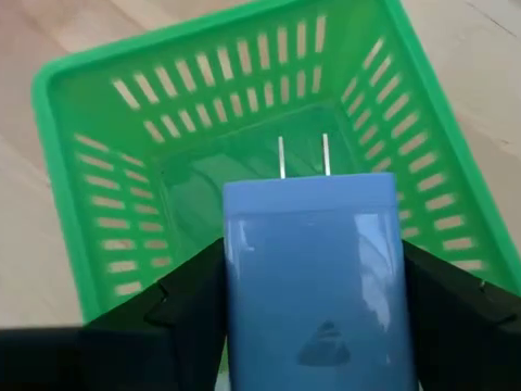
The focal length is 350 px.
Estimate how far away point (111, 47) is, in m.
0.103
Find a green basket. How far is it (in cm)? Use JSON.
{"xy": [167, 108], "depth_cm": 13.2}
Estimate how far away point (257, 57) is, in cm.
12.4
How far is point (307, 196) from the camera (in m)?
0.086
